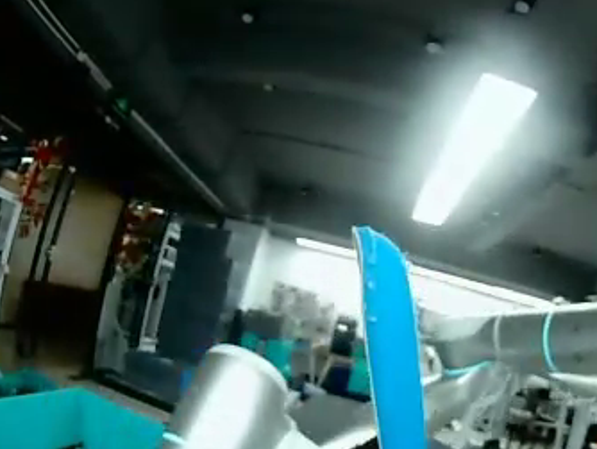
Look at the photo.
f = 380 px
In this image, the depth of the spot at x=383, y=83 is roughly 247.3 centimetres.
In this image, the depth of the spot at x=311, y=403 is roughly 197.8 centimetres.
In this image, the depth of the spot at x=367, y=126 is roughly 295.0 centimetres.
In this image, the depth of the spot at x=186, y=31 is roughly 253.3 centimetres.
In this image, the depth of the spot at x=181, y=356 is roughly 180.7 centimetres.
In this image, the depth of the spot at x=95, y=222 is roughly 383.3 centimetres.
